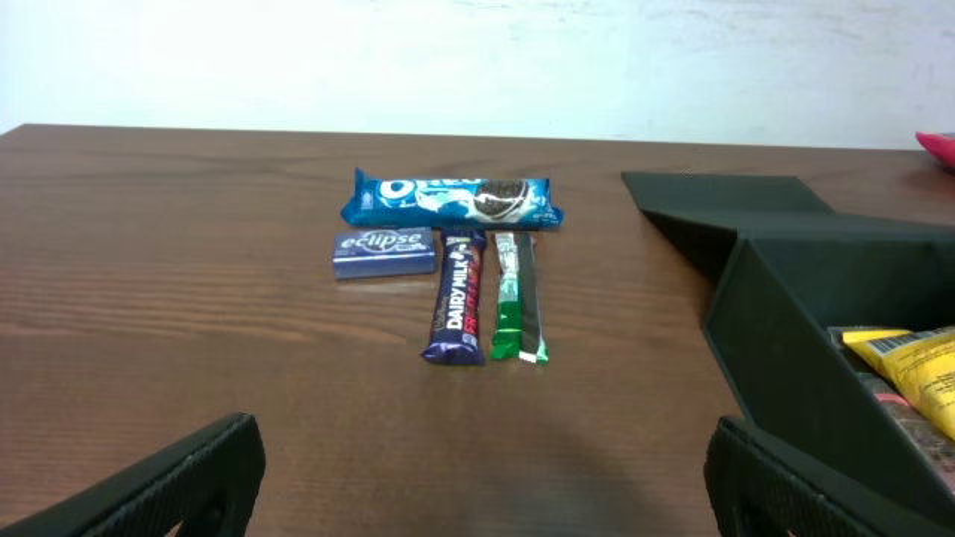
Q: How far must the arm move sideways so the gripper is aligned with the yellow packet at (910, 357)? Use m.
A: 0.27 m right, approximately.
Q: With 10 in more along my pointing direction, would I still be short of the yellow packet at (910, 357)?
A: no
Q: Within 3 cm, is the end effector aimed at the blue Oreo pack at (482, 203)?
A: no
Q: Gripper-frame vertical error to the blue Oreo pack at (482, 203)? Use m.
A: The gripper should go 0.06 m down.
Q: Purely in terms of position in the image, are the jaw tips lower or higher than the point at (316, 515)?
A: In the image, the jaw tips appear higher than the point at (316, 515).
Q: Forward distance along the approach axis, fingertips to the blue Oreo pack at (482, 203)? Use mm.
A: 322 mm in the pointing direction.
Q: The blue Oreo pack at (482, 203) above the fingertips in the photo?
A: Yes.
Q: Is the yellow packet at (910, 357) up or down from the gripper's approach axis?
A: Go down.
